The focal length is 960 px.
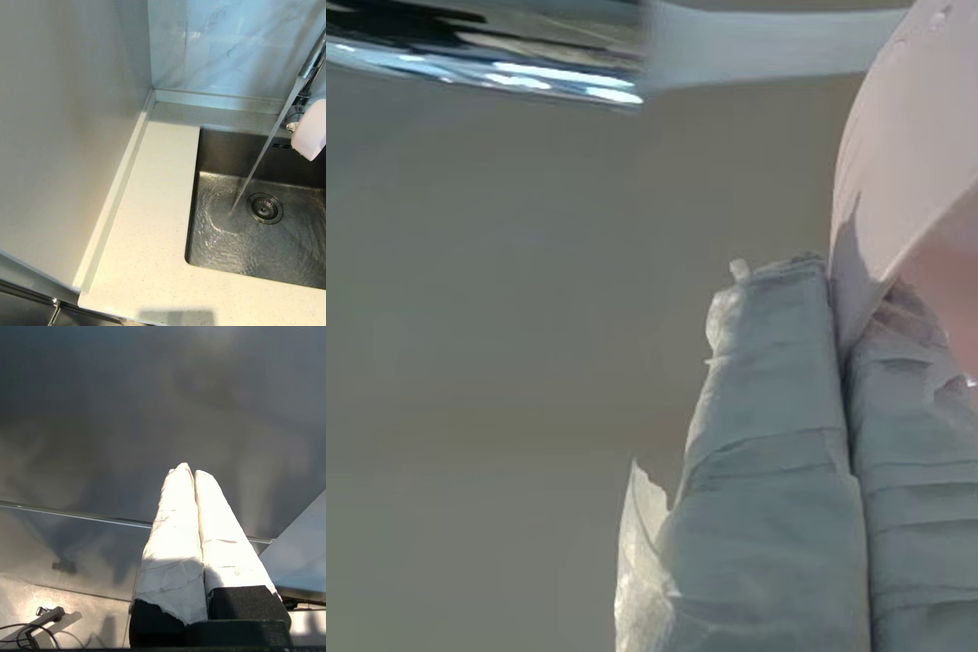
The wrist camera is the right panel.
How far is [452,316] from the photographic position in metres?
0.496

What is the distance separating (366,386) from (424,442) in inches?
1.64

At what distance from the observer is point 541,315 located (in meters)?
0.503

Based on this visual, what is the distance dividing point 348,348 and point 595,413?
0.422ft

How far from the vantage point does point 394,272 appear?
48.3 centimetres

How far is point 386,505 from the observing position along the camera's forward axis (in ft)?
1.672

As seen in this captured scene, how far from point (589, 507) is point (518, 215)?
0.536 ft

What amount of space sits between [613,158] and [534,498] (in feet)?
0.610

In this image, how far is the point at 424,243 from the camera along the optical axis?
1.576 feet

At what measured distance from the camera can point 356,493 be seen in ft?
1.659

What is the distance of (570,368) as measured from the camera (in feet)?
1.677

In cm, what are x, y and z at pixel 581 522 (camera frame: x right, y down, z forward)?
(-3.8, 10.7, 52.3)

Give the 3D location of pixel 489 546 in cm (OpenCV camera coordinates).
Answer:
(-8.7, 11.8, 51.9)

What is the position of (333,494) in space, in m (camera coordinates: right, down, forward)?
(-0.163, 0.087, 0.504)

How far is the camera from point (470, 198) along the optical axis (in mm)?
474

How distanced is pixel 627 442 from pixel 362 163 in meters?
0.195

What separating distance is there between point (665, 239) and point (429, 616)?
0.236 metres

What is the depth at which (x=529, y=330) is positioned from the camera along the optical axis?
0.505 metres
